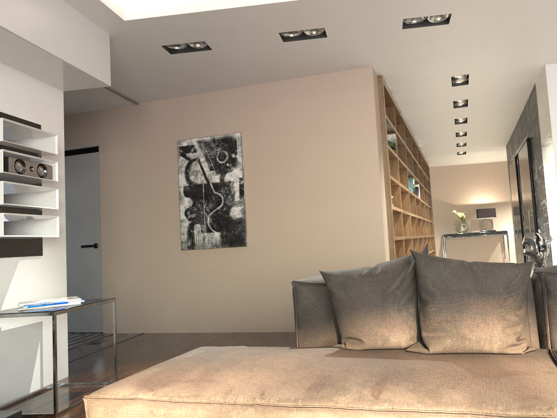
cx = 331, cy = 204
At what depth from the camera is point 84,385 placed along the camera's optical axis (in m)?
3.17

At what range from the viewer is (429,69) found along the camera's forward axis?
4.78 metres

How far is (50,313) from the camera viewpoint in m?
2.63

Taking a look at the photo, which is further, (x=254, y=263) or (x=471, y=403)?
(x=254, y=263)

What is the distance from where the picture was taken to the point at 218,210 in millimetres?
4916

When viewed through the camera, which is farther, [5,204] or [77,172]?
[77,172]

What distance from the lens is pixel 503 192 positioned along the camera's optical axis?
11.3 metres

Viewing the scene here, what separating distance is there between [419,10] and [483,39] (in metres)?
0.90

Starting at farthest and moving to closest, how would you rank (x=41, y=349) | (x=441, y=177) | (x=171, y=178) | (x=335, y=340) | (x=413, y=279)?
(x=441, y=177)
(x=171, y=178)
(x=41, y=349)
(x=335, y=340)
(x=413, y=279)

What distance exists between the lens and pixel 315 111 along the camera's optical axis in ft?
15.5

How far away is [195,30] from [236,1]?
486mm

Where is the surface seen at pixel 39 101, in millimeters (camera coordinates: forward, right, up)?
(3341, -2036, 717)

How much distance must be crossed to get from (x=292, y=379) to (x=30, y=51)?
2612 millimetres

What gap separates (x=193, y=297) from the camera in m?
4.97

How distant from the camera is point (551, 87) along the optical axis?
15.8 ft

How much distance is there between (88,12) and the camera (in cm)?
325

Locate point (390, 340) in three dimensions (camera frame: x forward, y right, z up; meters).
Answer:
(1.82, 0.23, -0.52)

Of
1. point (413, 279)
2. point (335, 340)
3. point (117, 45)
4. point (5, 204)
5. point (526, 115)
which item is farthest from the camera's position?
point (526, 115)

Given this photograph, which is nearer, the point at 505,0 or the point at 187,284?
the point at 505,0

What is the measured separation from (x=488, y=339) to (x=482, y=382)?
1.04ft

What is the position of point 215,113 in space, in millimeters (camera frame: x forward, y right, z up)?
(5029, -1218, 953)

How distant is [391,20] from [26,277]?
313 centimetres

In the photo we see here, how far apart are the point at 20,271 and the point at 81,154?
281cm
